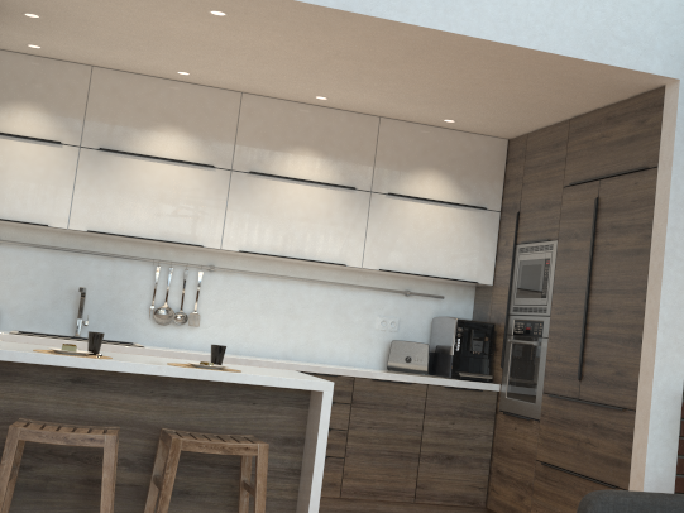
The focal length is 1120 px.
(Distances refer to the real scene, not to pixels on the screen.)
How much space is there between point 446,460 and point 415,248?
1299 millimetres

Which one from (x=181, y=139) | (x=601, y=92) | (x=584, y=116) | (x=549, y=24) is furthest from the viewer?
(x=181, y=139)

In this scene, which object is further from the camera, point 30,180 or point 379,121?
point 379,121

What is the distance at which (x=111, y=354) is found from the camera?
4987 mm

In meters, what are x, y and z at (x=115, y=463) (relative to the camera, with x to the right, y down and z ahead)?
(-0.86, 0.79, 4.43)

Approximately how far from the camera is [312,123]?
6.80 meters

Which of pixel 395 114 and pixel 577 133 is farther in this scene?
pixel 395 114

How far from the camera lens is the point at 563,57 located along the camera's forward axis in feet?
16.4

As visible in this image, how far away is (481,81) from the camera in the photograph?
5.65 meters

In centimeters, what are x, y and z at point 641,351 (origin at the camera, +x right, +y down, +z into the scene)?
(139, 44, 513)

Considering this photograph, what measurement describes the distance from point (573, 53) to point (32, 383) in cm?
269

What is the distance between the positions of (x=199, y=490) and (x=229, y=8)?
206 cm

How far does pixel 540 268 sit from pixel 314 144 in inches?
76.5

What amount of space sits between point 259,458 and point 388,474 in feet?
7.60

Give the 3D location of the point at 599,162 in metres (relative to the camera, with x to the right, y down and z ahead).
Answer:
(1.36, -0.49, 5.80)

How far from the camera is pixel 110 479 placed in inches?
163

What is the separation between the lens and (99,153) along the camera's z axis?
6498 millimetres

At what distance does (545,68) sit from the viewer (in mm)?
5229

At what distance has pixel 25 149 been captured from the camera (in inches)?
252

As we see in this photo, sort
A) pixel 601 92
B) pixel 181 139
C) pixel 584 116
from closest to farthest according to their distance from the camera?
1. pixel 601 92
2. pixel 584 116
3. pixel 181 139

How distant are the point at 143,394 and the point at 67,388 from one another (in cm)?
30

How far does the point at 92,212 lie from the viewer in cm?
648

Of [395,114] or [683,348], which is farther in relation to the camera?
[395,114]
